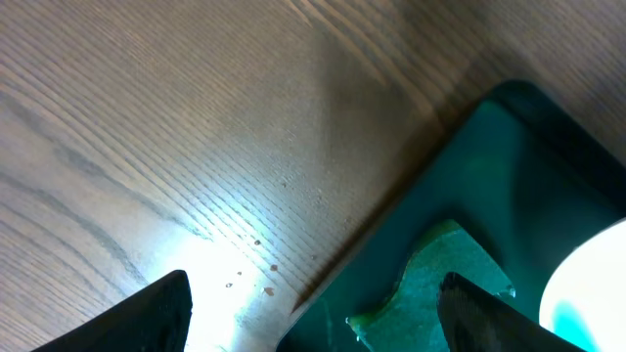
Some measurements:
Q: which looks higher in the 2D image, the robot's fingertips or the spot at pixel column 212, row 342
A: the robot's fingertips
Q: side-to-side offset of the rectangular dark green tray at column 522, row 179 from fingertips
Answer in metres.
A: right 0.169 metres
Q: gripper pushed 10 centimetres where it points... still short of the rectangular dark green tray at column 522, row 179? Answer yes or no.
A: yes
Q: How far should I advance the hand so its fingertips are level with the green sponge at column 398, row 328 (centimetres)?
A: about 9.2 centimetres
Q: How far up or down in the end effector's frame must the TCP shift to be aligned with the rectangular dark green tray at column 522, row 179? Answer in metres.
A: down 0.043 metres
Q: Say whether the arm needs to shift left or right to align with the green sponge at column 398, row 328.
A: right
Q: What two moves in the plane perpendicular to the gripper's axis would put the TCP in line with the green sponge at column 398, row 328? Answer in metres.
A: right 0.062 metres; down 0.134 metres
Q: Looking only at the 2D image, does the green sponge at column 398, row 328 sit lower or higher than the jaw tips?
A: lower
